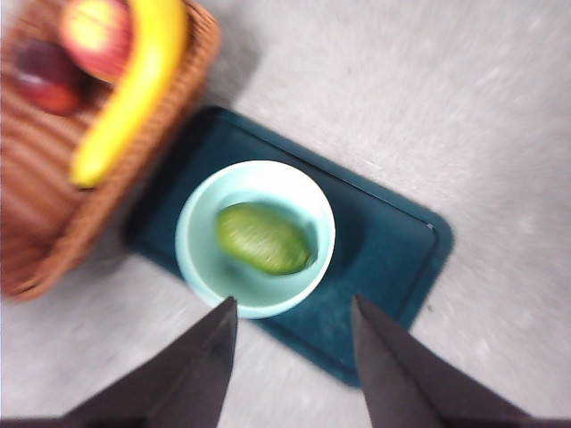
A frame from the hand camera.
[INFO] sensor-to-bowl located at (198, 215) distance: 32.8 cm
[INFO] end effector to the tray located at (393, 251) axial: 20.9 cm
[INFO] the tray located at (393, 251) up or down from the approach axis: down
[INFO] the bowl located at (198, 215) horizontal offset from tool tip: 7.7 cm to the left
